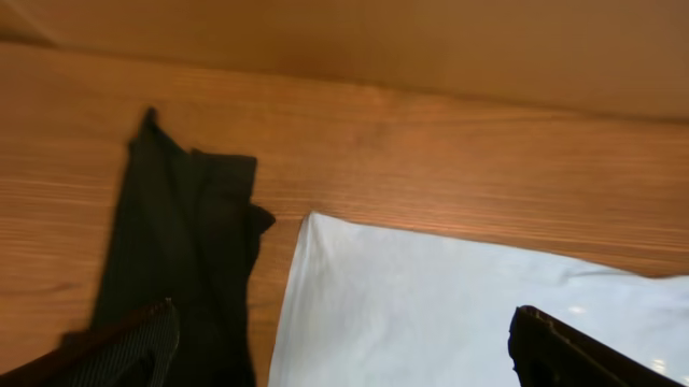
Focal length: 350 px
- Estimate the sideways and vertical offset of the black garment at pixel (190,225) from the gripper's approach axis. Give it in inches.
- You'd move 6.1 in to the left and 4.3 in down.
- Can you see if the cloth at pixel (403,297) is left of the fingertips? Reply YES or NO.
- NO
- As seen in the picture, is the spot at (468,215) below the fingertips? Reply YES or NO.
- NO.
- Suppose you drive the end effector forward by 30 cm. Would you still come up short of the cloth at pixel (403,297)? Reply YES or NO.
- NO
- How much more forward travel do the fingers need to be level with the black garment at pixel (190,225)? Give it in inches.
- About 9.0 in, forward only.
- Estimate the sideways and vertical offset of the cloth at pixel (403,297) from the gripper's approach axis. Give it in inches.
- To line the gripper up with the cloth at pixel (403,297) in its own frame, it should move 2.3 in to the right and 7.0 in down.
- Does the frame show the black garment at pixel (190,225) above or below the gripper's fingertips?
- In the frame, the black garment at pixel (190,225) is above the gripper's fingertips.
